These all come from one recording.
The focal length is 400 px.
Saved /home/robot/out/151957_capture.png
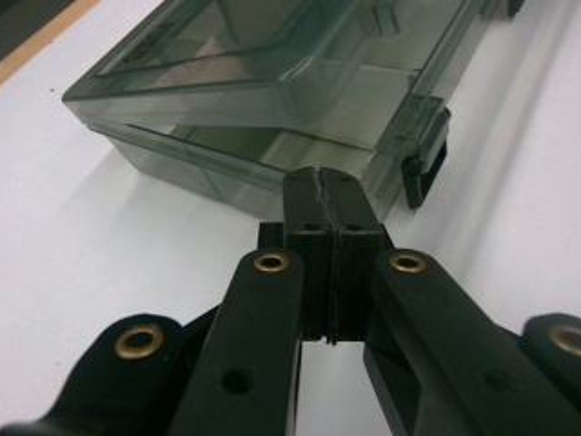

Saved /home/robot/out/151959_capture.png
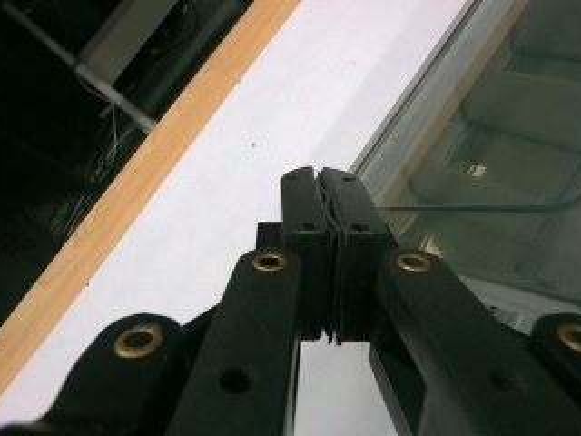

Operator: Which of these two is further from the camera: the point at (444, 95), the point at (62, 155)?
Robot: The point at (62, 155)
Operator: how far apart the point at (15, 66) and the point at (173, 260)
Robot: 1.654m
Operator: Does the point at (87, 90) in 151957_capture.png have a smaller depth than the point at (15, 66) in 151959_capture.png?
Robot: Yes
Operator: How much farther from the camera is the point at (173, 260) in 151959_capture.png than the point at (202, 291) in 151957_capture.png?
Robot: 0.120m
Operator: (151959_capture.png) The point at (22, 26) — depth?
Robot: 1.210m
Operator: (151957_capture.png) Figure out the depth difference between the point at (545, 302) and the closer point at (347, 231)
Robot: 0.037m
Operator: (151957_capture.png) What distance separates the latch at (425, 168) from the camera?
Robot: 0.124m
